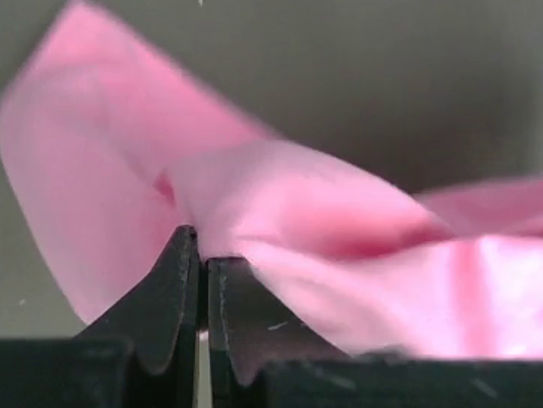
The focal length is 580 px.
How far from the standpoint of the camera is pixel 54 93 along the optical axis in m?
0.34

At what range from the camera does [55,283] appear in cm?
37.5

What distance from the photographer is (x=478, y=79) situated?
1.720 feet

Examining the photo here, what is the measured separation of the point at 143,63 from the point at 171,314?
0.32 meters

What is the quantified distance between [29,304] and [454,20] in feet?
1.35

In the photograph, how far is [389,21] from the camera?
0.48 m

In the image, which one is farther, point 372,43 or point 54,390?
point 372,43

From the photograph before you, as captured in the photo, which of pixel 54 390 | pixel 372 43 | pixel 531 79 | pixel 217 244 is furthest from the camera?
pixel 531 79

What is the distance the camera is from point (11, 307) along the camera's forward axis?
364 millimetres

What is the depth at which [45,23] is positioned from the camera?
0.36m

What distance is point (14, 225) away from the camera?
360mm

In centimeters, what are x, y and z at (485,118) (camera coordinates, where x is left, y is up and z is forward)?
(-18.7, 7.6, 53.2)

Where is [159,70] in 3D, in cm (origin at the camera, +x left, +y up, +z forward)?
(7.6, 9.1, 38.5)

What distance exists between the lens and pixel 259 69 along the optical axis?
42.9 cm

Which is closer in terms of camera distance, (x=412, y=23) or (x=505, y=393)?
(x=505, y=393)

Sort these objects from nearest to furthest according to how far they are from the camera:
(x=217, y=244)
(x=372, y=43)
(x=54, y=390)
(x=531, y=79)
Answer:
(x=54, y=390)
(x=217, y=244)
(x=372, y=43)
(x=531, y=79)

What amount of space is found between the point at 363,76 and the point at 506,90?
0.15 m

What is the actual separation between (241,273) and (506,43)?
1.651 feet

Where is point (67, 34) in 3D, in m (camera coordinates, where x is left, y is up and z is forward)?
(0.133, 0.110, 0.360)

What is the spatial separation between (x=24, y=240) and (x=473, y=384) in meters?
0.37

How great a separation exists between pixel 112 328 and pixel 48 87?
0.996 feet

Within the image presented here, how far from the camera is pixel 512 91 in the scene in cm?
54.3
